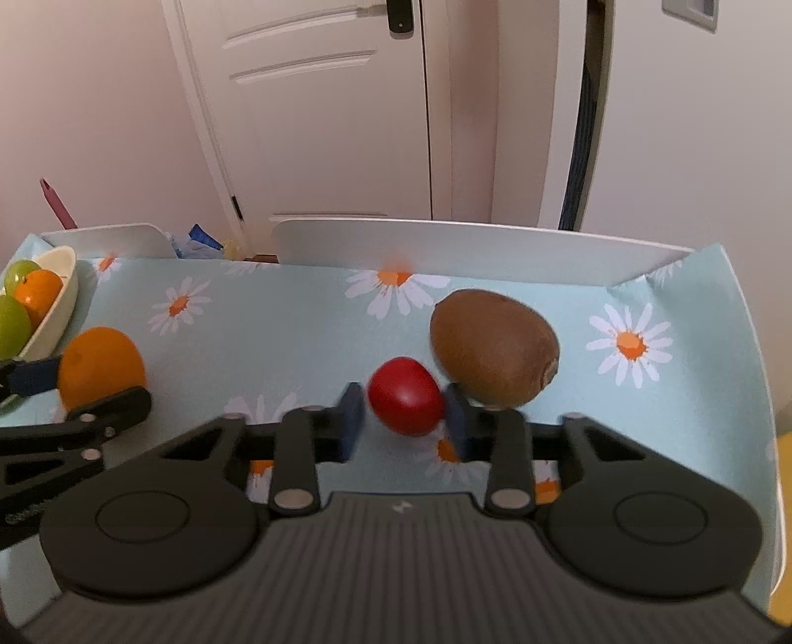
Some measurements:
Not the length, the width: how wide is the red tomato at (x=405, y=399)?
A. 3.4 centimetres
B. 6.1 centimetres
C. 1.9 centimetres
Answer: A. 3.4 centimetres
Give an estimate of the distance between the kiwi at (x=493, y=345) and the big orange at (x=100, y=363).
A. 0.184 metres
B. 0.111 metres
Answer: A. 0.184 metres
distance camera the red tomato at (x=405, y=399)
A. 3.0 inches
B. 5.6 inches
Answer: B. 5.6 inches
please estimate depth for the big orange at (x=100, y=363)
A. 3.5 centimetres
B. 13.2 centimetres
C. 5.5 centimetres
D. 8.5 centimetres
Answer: B. 13.2 centimetres
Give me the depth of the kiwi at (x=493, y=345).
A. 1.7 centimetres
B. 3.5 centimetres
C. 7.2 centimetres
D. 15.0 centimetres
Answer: D. 15.0 centimetres
